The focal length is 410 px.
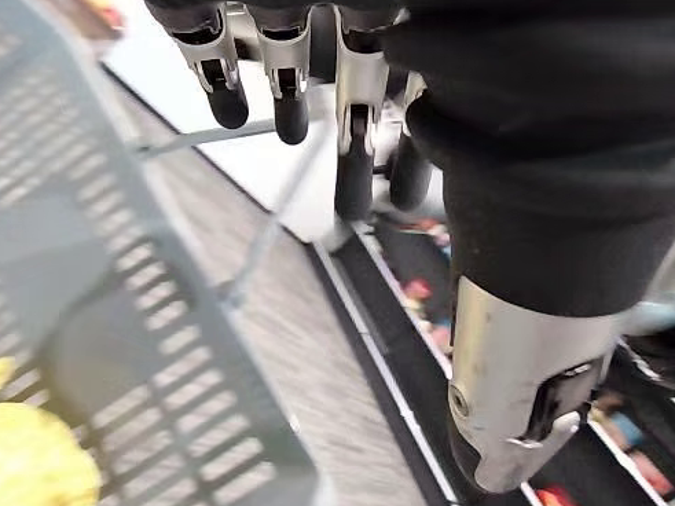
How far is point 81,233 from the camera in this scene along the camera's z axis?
246 millimetres

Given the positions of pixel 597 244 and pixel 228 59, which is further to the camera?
pixel 228 59

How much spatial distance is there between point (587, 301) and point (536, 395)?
0.026m

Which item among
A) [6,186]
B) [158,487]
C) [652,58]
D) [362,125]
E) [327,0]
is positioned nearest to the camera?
[652,58]

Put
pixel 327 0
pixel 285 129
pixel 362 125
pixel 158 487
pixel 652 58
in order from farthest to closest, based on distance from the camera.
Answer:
pixel 158 487, pixel 285 129, pixel 362 125, pixel 327 0, pixel 652 58

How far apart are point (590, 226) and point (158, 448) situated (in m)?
0.227

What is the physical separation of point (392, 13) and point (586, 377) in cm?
8.5

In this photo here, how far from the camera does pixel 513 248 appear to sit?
68mm

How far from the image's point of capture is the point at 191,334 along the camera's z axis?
0.229 meters

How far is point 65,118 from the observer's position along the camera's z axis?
0.851ft

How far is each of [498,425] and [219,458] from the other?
0.169m

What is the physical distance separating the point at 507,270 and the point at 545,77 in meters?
0.033

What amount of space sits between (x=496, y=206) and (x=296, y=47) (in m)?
0.115

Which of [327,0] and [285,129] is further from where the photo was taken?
[285,129]

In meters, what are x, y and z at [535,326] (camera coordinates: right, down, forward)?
(0.036, 0.013, 0.076)

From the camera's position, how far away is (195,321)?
22.9cm

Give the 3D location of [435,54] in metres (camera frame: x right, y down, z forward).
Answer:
(0.013, -0.027, 0.055)

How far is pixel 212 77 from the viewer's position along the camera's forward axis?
0.141 m

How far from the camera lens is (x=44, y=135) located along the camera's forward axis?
260 millimetres

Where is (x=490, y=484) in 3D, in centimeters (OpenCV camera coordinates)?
(3.8, 5.7, 10.6)

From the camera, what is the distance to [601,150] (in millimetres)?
55

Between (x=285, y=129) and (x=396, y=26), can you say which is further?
(x=285, y=129)

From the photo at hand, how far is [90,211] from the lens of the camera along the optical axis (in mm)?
248
